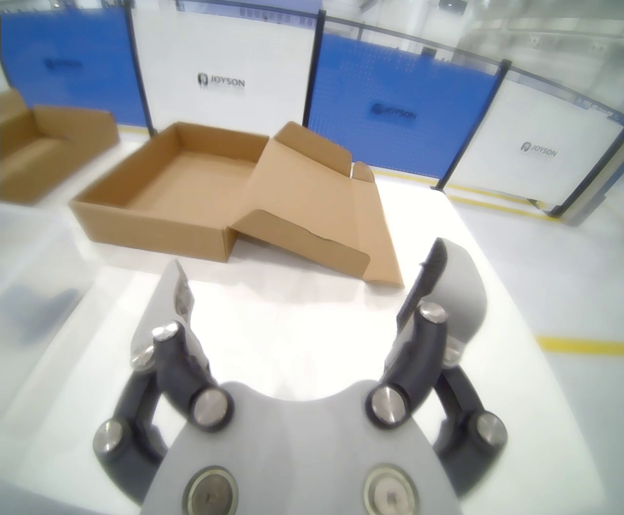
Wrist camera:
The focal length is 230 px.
Query: delta depth point (191,26) vs point (386,319), in meters?
Result: 1.40
Query: Point (275,267) vs point (182,61): is the first one nearer the camera?
Result: yes
Query: distance camera point (451,99)
(Unit: meters)
Result: 1.97
